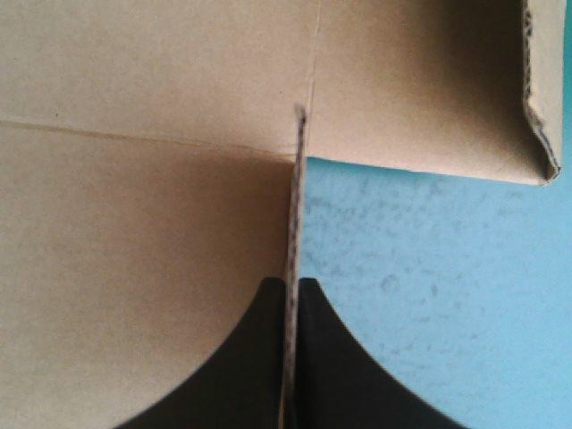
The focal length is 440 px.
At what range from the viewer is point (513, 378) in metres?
0.23

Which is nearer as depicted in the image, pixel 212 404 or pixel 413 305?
pixel 212 404

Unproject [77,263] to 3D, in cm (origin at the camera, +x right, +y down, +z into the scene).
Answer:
(-7.9, 2.7, 17.0)

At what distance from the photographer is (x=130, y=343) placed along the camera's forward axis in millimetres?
174

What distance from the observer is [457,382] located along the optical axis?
21.8 cm

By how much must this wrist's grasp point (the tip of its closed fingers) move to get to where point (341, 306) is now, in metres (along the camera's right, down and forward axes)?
(0.024, 0.018, 0.077)

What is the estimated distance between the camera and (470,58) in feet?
0.65

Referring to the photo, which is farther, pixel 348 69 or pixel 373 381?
pixel 348 69

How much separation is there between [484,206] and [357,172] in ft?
0.23

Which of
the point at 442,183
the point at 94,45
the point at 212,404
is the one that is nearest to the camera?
the point at 212,404

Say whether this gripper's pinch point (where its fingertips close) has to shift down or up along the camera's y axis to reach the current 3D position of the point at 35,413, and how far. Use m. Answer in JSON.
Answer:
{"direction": "down", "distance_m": 0.051}

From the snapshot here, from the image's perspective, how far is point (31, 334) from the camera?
16.8 cm

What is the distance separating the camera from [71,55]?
0.17 metres

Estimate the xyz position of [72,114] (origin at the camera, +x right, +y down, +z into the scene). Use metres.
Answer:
(-0.081, -0.030, 0.169)

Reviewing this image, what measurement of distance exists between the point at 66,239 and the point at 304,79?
0.11m

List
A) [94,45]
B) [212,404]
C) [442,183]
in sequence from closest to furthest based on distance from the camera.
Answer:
[212,404] < [94,45] < [442,183]

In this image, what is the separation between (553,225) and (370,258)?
0.10m

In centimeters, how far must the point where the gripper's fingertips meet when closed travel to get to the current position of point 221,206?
6.9

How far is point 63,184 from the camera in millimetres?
169

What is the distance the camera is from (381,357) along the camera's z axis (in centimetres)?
20.6

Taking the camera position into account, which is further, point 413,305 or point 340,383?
point 413,305

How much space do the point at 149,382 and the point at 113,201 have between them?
73 mm

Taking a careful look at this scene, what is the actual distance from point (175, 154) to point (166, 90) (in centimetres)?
2.5

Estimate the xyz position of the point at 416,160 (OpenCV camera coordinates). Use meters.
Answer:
(0.058, -0.015, 0.196)

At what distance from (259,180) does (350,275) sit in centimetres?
6.1

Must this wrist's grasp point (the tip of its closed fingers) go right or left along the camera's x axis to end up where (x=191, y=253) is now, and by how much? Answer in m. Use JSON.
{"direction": "left", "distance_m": 0.039}

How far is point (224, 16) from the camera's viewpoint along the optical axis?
180 millimetres
